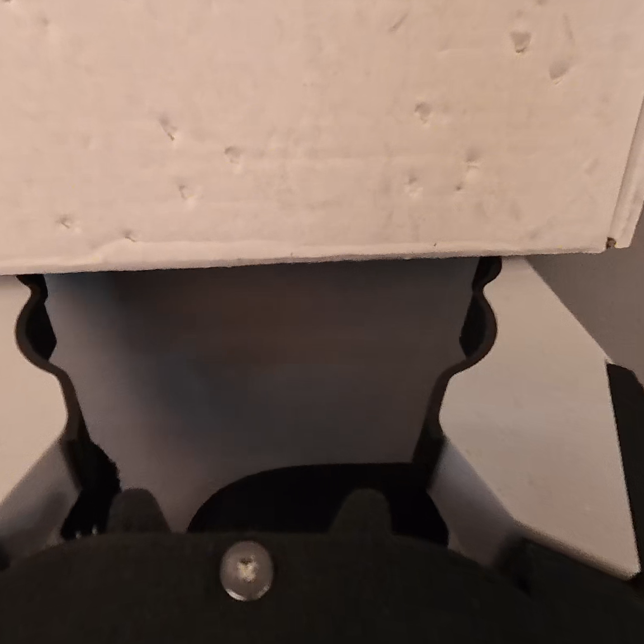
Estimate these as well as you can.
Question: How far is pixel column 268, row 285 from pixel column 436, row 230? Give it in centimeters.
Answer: ~7.2cm

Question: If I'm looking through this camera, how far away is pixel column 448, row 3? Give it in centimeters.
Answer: Estimated at 7.8cm.

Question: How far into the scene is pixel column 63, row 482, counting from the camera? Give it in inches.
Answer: Around 2.7in.

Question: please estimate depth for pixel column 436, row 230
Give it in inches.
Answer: It's roughly 3.9in from the lens.

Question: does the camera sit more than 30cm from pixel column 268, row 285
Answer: No

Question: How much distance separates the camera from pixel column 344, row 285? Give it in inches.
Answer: Depth: 6.4in.

